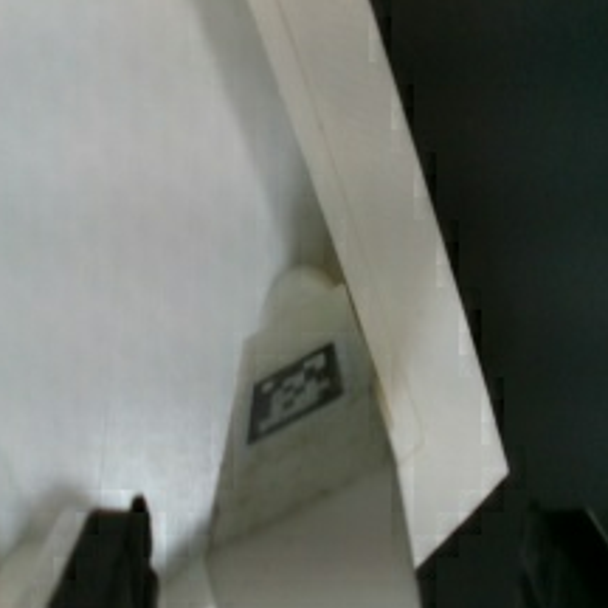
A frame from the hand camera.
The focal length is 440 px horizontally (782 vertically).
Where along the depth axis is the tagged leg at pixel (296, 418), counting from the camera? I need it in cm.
Approximately 9.0 centimetres.
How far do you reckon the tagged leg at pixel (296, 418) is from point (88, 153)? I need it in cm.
Estimated: 9.8 centimetres.
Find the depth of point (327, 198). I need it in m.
It's roughly 0.125 metres from the lens.
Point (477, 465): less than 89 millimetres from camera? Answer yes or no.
no
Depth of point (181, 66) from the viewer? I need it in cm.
Around 14.3 centimetres.
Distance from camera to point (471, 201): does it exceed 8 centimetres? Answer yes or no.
yes
